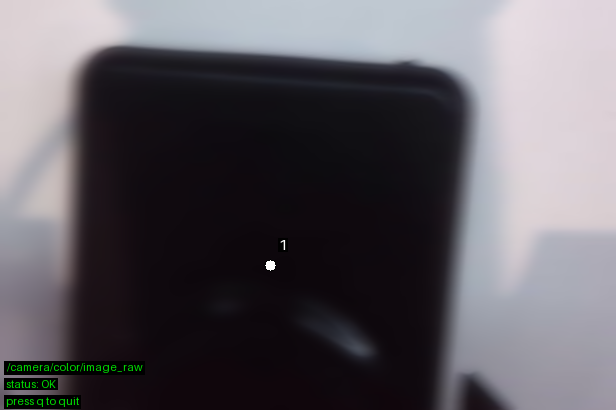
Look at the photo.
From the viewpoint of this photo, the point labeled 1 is 10 centimetres away.
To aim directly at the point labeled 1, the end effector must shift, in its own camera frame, up.
